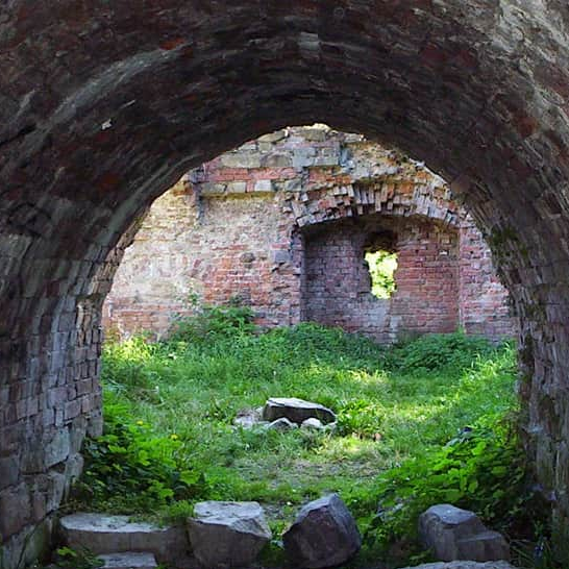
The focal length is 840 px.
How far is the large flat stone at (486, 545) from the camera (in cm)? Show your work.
Edge pixels: (457, 547), (508, 545)
True size ≈ 33.4 cm
Size in the image = √((508 - 457)² + (547 - 545)²) = 51 px
Depth = focal length × true size / size in the image = 840 × 33.4 / 51 = 550.1 cm
